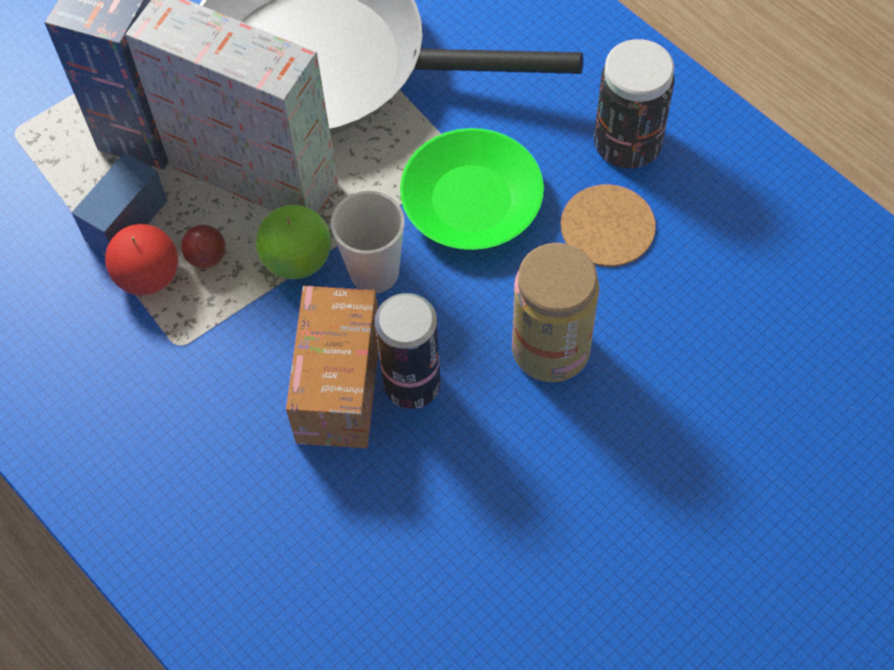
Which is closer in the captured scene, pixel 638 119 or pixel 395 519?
pixel 395 519

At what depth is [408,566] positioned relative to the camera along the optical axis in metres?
1.263

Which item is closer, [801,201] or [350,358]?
[350,358]

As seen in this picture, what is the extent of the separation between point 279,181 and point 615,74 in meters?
0.333

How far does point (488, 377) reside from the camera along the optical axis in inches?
52.97

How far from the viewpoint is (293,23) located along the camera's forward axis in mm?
1536

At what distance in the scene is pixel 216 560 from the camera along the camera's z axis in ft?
4.165

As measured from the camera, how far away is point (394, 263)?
1.347 metres

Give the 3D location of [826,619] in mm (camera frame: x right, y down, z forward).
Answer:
(326, 245, 1233)

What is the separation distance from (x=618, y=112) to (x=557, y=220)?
0.125 meters

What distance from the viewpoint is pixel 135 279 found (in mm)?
1347

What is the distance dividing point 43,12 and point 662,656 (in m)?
0.941

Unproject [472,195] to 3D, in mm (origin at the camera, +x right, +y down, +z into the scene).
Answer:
(26, -139, 1431)

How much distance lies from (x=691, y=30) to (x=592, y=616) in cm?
138.3

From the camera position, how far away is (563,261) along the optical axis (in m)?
1.237

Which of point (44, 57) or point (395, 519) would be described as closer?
point (395, 519)

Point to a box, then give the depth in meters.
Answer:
(333, 367), 1.268 meters

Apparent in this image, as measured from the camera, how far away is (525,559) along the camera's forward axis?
1.264 meters
